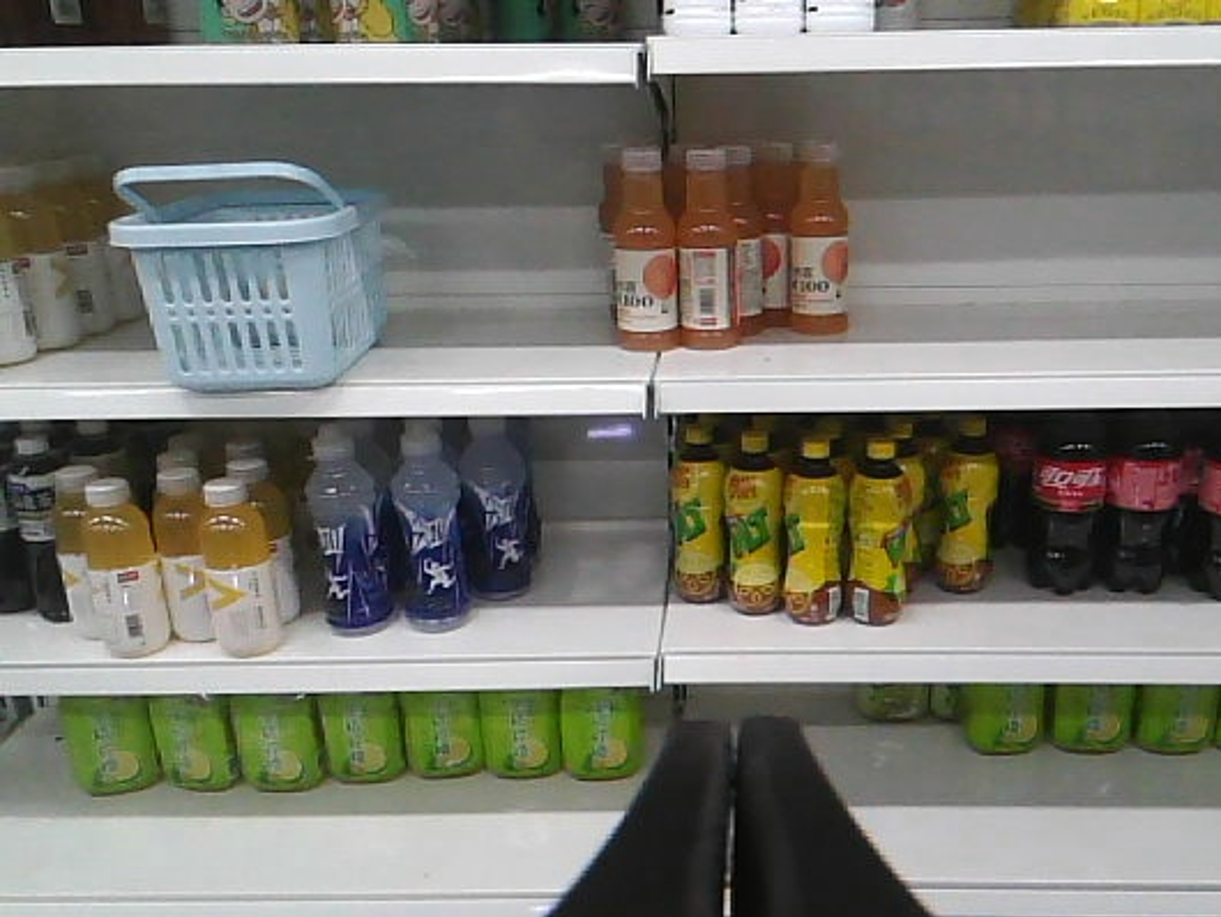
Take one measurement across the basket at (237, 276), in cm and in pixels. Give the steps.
Real size: about 24.3 cm
Edge pixels: (140, 279), (382, 273)
Size in pixels = sqrt((382 - 140)^2 + (279 - 273)^2) = 242 px
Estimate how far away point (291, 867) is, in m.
1.286
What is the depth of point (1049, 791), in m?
1.204
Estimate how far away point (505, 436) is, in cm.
129.5
